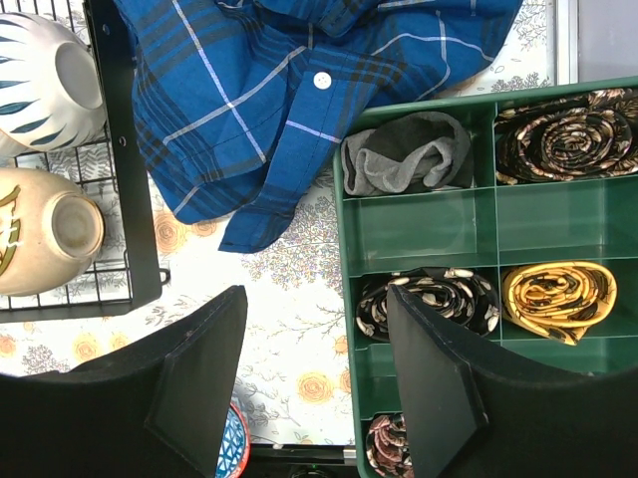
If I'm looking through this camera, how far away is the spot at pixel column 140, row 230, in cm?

About 35.8 cm.

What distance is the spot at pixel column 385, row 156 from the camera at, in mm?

Roughly 316 mm.

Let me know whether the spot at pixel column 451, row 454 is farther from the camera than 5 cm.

Yep

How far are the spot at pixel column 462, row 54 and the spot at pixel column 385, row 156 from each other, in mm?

Approximately 100 mm.

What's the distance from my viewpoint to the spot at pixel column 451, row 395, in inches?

Estimated at 3.0 in.

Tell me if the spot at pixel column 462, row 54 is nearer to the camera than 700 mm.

Yep

